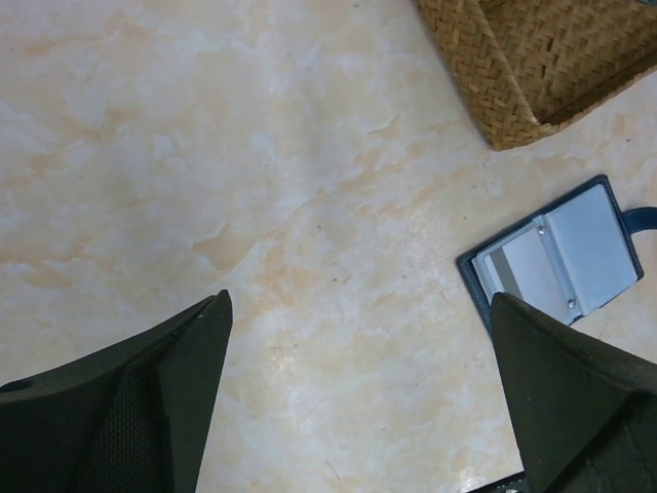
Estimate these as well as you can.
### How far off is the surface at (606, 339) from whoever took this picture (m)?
about 0.380 m

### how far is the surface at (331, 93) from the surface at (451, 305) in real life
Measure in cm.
about 18.8 cm

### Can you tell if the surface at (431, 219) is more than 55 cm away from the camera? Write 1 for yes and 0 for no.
0

